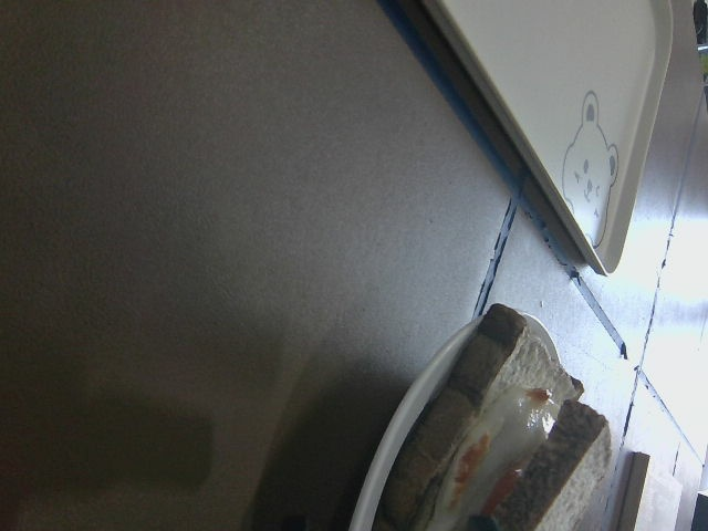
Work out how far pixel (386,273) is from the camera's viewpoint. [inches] 8.6
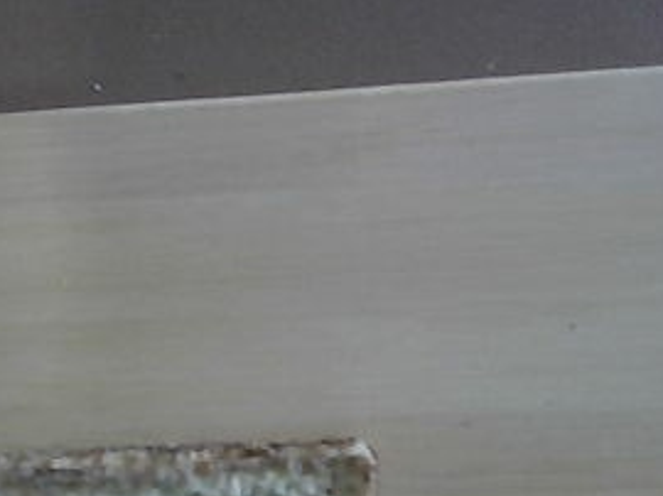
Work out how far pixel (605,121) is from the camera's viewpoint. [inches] 7.4
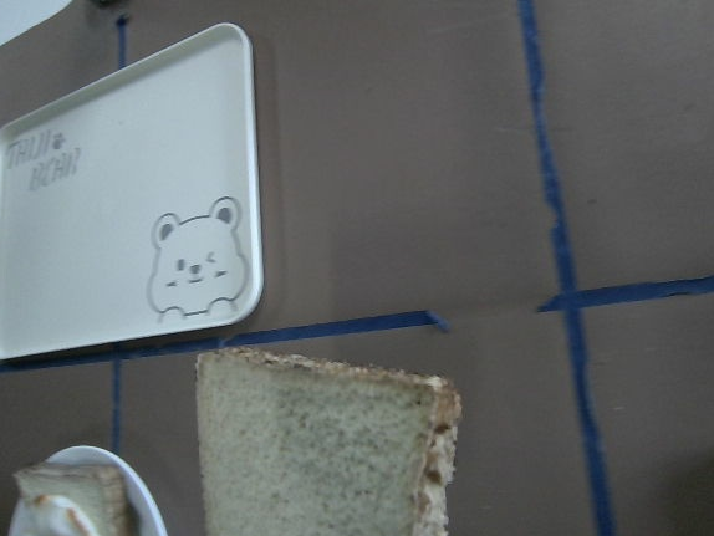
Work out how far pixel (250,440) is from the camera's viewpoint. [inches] 7.1
